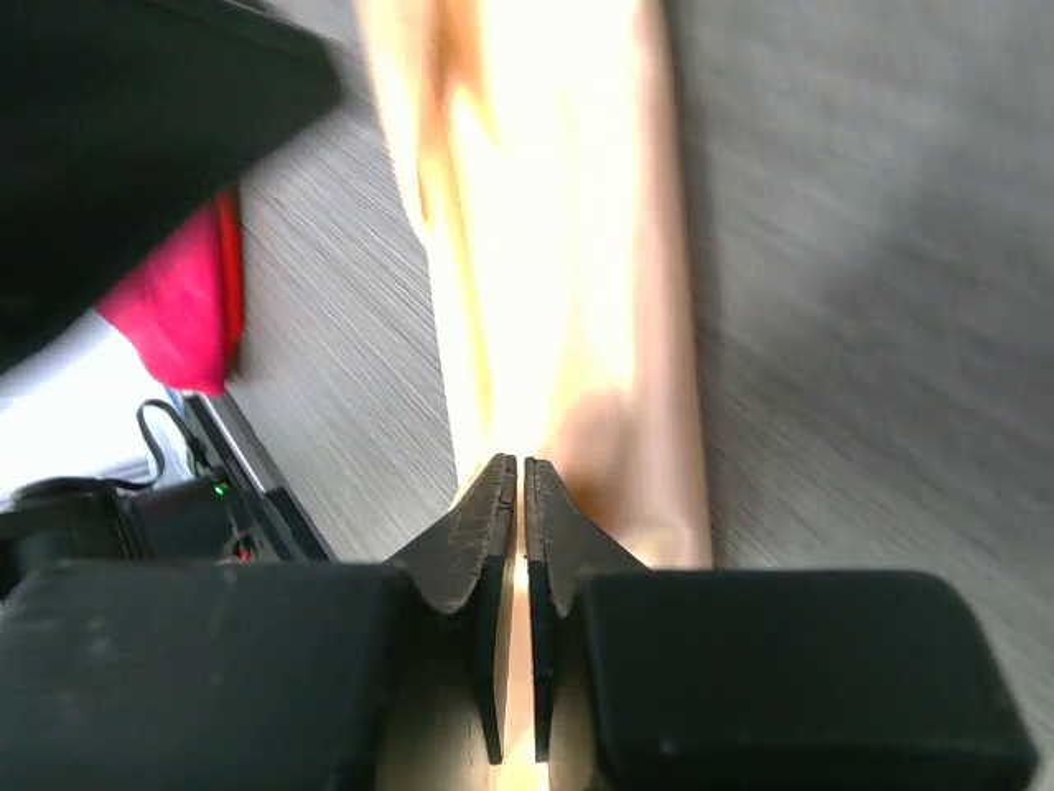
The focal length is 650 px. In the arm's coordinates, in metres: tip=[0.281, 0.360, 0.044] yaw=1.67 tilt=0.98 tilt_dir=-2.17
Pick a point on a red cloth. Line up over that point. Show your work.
Red cloth: pixel (177, 305)
Going straight down, the gripper lands at: (578, 450)
Error right in the image: about -0.297 m
Error up in the image: about -0.002 m
Image right, in the arm's axes = (cos(yaw), sin(yaw)) = (cos(1.67), sin(1.67)) = (-0.099, 0.995)
Image up, in the arm's axes = (-sin(yaw), cos(yaw)) = (-0.995, -0.099)
Move = error right * image right + error up * image up = -0.297 * (-0.099, 0.995) + (-0.002) * (-0.995, -0.099) = (0.031, -0.295) m
Goal = tip + move = (0.281, 0.360) + (0.031, -0.295) = (0.312, 0.065) m
Distance to move = sqrt(0.031^2 + (-0.295)^2) = 0.297 m
Already lined up (within 0.02 m)? 0.297 >= 0.02, so no
